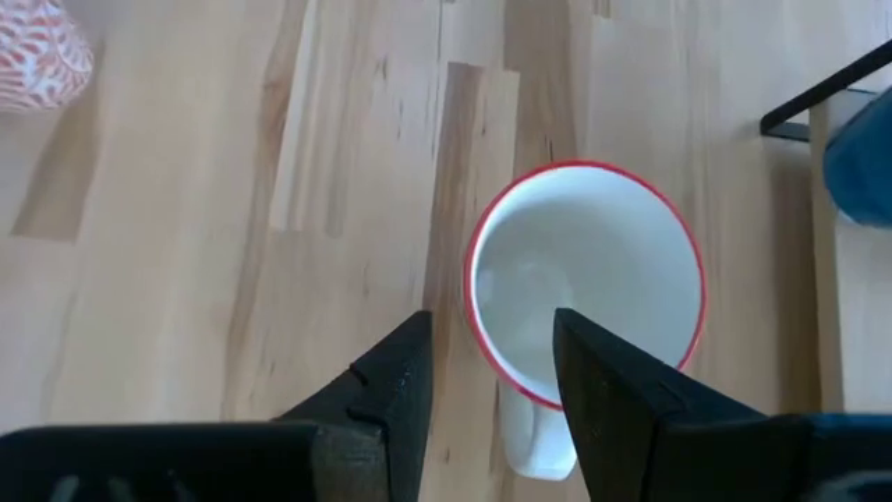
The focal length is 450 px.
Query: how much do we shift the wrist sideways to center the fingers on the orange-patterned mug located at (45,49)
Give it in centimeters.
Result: Left: 20.4 cm
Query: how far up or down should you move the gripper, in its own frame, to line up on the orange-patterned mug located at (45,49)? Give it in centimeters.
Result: Up: 7.1 cm
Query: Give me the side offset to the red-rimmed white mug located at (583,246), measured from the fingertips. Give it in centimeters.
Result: Right: 4.4 cm
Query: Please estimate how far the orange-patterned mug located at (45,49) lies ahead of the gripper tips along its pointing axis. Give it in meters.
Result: 0.135 m
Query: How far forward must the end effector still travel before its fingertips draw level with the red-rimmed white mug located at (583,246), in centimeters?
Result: 8.7 cm
